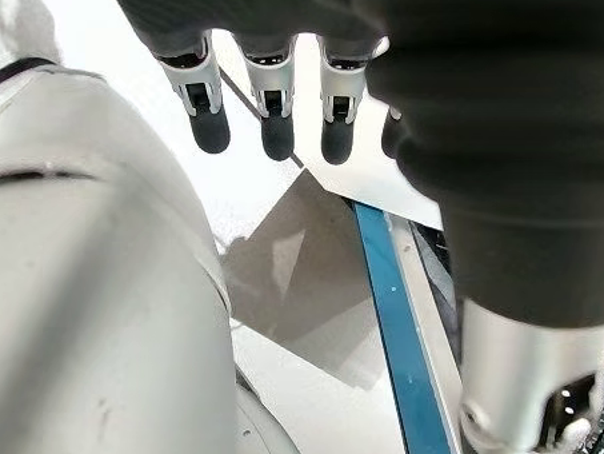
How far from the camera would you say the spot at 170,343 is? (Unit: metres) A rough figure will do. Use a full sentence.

The camera is separated from the spot at 170,343 by 0.13 m.

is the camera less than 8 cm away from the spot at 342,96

nope

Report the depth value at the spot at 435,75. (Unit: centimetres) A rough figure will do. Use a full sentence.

Along the camera's viewing axis, the spot at 435,75 is 6 cm out.

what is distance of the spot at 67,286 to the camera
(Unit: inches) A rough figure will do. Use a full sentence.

Looking through the camera, the spot at 67,286 is about 5 in away.

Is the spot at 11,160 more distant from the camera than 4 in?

yep

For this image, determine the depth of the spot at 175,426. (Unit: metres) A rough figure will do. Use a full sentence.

The estimated depth of the spot at 175,426 from the camera is 0.12 m.

